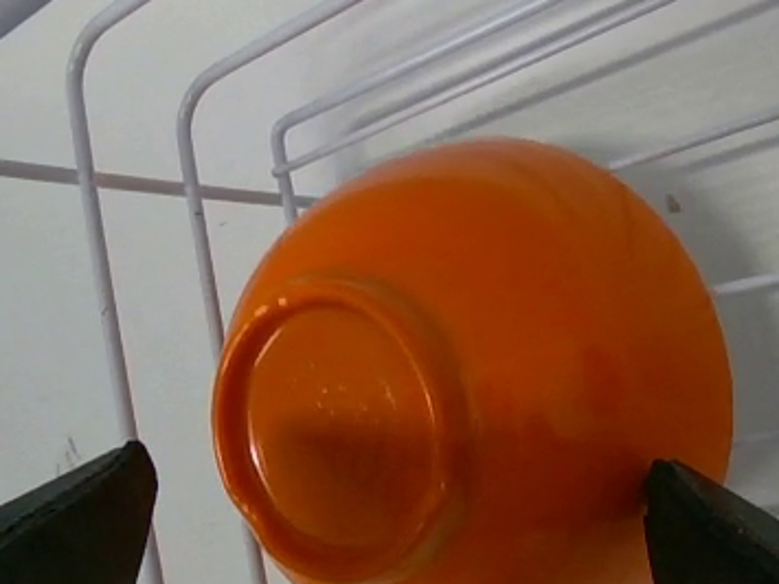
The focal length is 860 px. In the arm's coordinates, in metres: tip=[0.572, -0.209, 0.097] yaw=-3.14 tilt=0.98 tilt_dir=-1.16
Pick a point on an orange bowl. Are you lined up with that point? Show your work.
Orange bowl: pixel (470, 350)
Where the gripper would land if it went straight down: (397, 474)
Gap right in the image ≈ 0.017 m
Gap up in the image ≈ 0.022 m
Image right, in the arm's axes = (cos(yaw), sin(yaw)) = (cos(-3.14), sin(-3.14)) = (-1.000, -0.002)
Image up, in the arm's axes = (-sin(yaw), cos(yaw)) = (0.002, -1.000)
Move = gap right × image right + gap up × image up = 0.017 × (-1.000, -0.002) + 0.022 × (0.002, -1.000) = (-0.017, -0.022) m
New position = tip + move = (0.572, -0.209) + (-0.017, -0.022) = (0.555, -0.231) m
Length of the move = √((-0.017)² + (-0.022)²) = 0.028 m
Lined up (within 0.02 m)? 0.028 ≥ 0.02, so no
